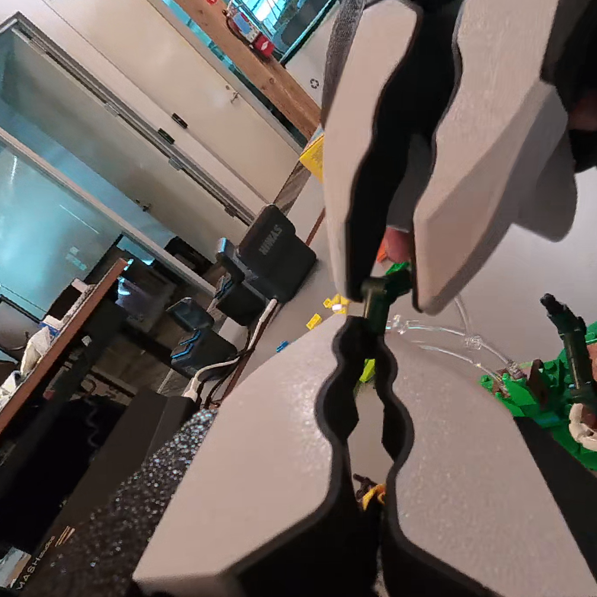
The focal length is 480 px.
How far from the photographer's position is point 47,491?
175.7 centimetres

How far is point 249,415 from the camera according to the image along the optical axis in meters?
0.093

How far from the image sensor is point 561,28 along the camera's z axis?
10.7 centimetres

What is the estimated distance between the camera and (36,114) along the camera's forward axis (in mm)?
5031

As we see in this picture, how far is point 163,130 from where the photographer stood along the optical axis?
4.777 meters

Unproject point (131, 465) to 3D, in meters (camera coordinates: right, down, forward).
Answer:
(-0.191, 0.203, 0.570)

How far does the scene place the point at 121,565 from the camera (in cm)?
6.5

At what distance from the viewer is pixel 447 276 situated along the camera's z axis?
0.376ft

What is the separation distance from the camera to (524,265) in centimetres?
28.4

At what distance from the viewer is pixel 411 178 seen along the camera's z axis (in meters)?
0.165
